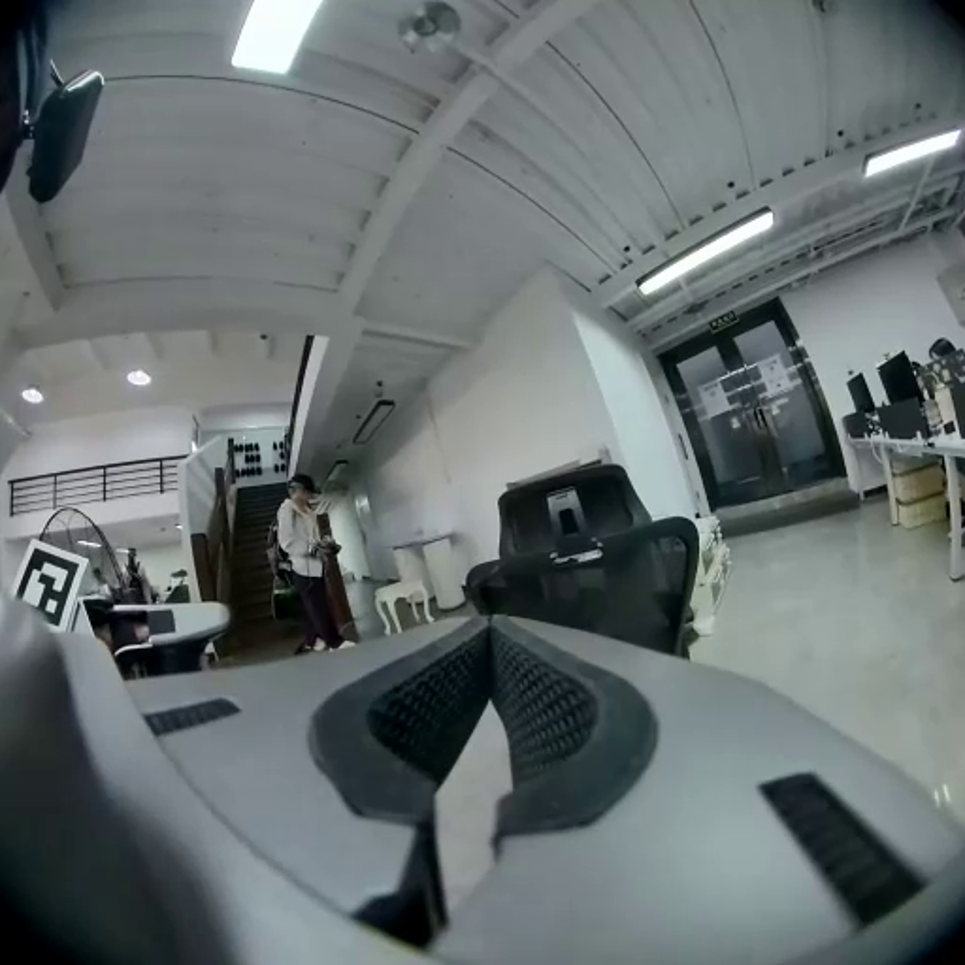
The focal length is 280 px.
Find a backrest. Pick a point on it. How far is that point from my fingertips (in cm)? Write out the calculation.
Where the fingertips would meet: at (472, 612), depth ≈ 10.7 cm
Backrest: at (605, 513), depth ≈ 55.5 cm
Ahead = object depth - fingertip depth = 55.5 - 10.7 = 44.8 cm
Right of the fingertips ≈ 24.4 cm
Down from the fingertips ≈ 1.9 cm
Total distance = √(ahead² + right² + down²) = √(44.8² + 24.4² + 1.9²) = 51.0 cm
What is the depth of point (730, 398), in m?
2.920
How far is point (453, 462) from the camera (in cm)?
288.6
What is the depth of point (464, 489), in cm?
280.0
